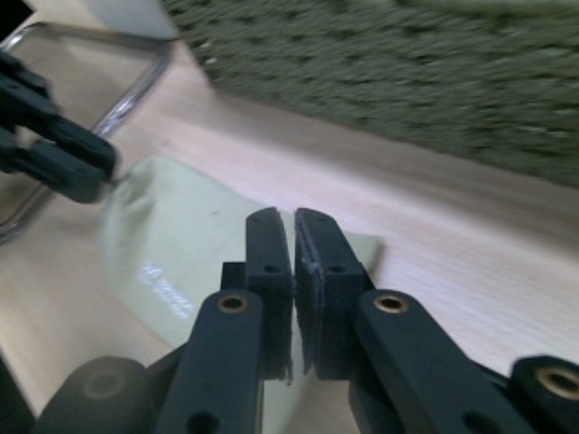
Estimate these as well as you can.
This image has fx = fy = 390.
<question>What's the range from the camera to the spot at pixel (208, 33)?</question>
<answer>~8.0 inches</answer>
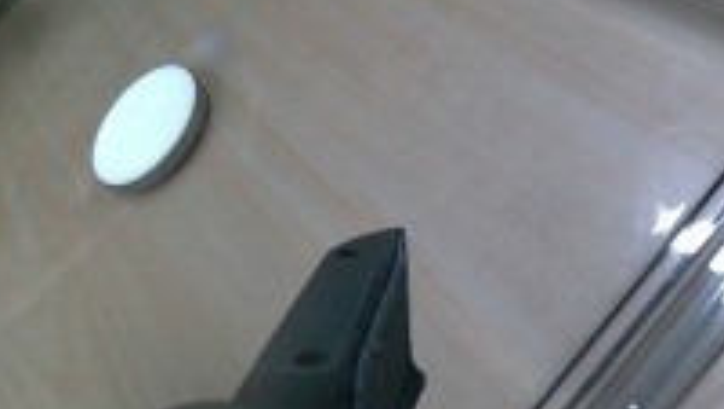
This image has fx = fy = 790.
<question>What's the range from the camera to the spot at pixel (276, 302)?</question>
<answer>~6.4 inches</answer>
